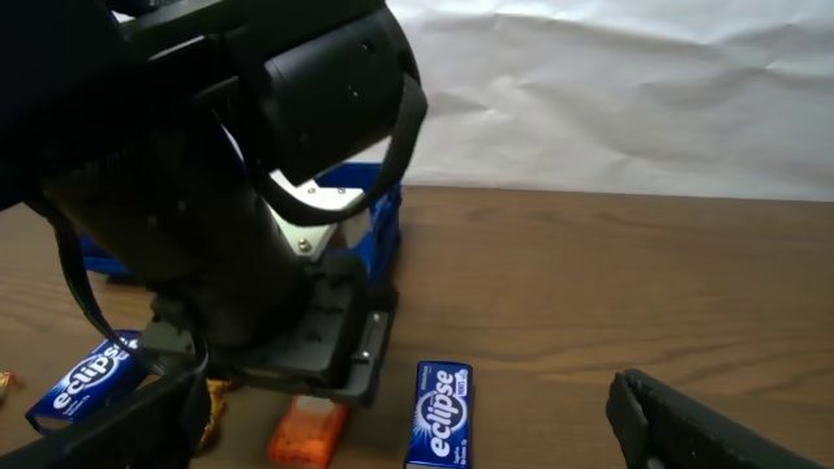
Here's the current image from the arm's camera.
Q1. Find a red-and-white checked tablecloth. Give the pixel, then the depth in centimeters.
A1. I'd need a view that shows the red-and-white checked tablecloth, and this one doesn't.

Q2. What direction, left or right, puts the gripper in line with the blue mint pack located at [437, 414]? Use a full sentence.
A2. Relative to the end effector, the blue mint pack located at [437, 414] falls on the right.

Q3. Find an orange box. Give the pixel, then the depth in centimeters.
A3. [309, 430], 26 cm

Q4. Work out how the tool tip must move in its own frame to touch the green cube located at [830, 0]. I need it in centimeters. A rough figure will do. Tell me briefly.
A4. I can't see the green cube here.

